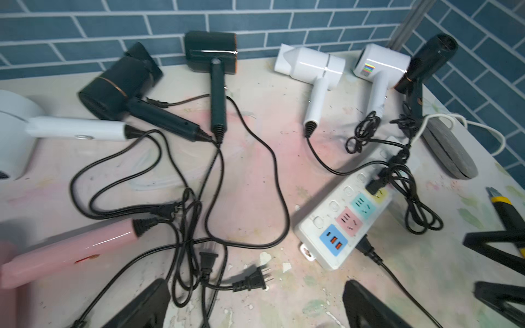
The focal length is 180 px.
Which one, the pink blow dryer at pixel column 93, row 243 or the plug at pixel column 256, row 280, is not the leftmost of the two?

the plug

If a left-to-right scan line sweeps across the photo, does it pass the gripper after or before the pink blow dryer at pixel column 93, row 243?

after

